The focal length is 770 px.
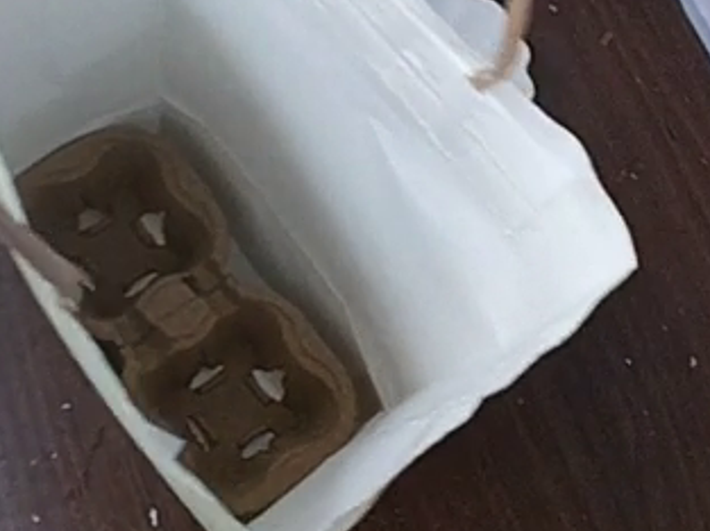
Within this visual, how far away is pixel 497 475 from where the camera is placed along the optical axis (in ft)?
1.44

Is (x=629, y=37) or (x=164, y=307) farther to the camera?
(x=629, y=37)

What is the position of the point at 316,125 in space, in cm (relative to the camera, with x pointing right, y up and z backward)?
(-1.4, 5.2, -28.6)

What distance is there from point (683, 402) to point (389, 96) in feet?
1.16

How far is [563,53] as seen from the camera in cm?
54.4

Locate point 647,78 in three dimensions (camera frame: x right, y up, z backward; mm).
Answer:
(229, 142, -558)

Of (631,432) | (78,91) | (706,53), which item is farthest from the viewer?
(706,53)

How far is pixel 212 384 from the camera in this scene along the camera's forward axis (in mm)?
413

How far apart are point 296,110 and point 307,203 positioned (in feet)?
0.18

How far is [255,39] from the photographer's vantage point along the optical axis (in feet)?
0.93

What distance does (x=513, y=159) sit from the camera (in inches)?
8.17

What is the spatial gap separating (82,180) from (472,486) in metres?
0.28

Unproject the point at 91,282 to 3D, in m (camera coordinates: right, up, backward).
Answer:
(-0.145, -0.010, -0.409)

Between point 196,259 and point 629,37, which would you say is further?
point 629,37

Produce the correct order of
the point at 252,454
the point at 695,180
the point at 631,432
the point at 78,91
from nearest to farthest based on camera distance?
the point at 78,91
the point at 252,454
the point at 631,432
the point at 695,180

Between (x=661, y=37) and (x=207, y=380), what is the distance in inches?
17.44

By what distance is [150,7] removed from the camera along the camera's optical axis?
0.32m

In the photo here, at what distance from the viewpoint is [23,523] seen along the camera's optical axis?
0.37m

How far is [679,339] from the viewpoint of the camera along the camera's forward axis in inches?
19.43

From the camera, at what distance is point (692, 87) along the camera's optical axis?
568 mm

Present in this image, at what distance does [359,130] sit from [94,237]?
0.22 m

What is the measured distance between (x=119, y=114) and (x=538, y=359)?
0.29m
